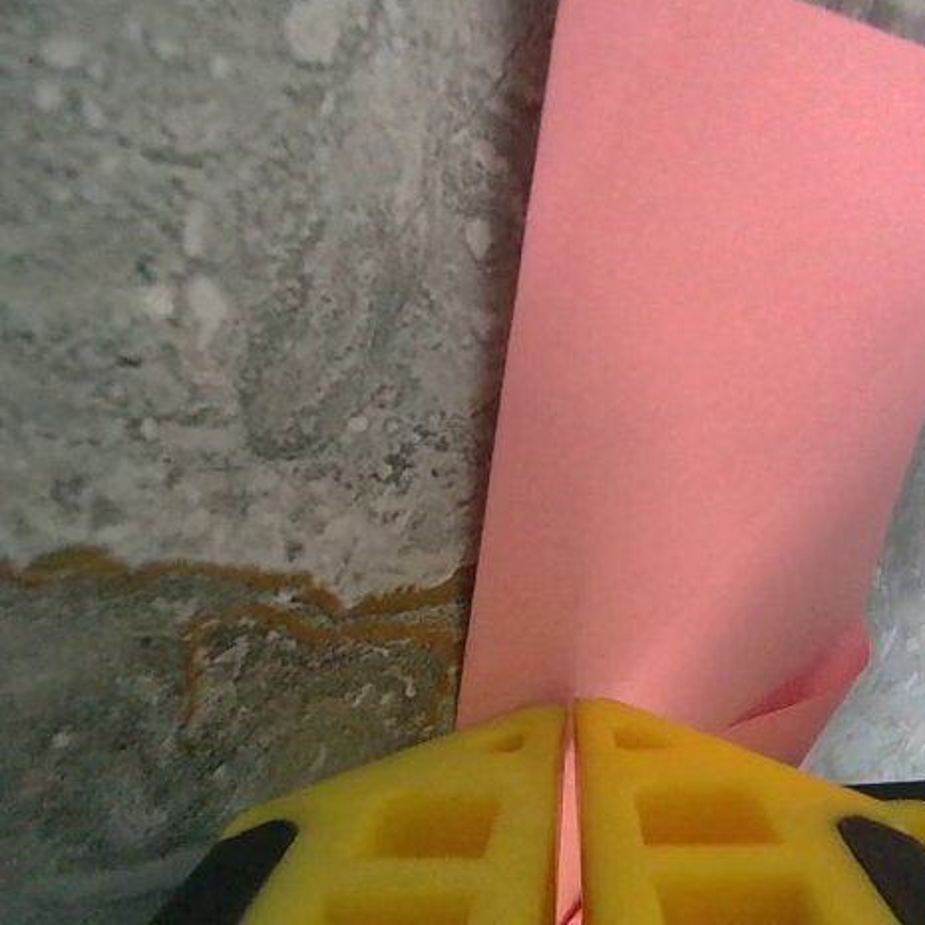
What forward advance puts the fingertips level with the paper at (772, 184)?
16 millimeters
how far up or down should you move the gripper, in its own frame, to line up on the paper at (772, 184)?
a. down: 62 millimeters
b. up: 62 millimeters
b.
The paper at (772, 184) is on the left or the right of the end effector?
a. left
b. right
b.
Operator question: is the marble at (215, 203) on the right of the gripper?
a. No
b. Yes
a.
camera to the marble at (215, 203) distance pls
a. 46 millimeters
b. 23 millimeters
a.
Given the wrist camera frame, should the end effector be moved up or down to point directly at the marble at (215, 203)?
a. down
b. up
b.
